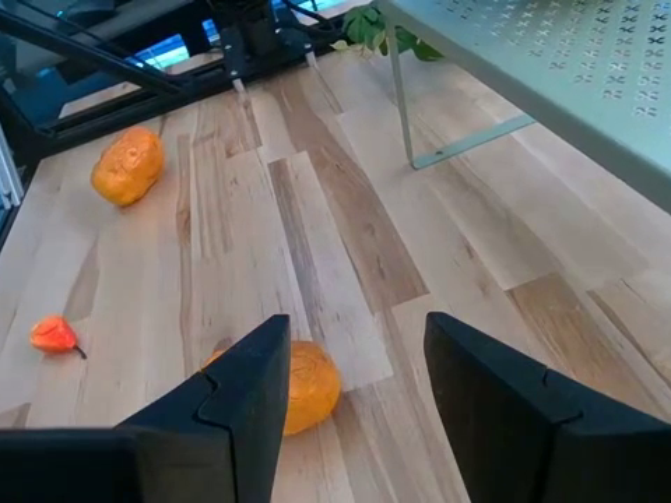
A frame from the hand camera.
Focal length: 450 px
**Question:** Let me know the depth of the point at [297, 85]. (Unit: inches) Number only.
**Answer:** 23.4

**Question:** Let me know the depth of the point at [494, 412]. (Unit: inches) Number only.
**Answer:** 2.9

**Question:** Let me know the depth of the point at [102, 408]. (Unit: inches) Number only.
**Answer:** 12.6

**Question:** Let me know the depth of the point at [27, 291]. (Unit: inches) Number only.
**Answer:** 17.1

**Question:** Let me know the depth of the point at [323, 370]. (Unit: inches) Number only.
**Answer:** 10.1

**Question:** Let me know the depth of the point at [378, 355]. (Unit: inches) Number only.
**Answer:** 11.7

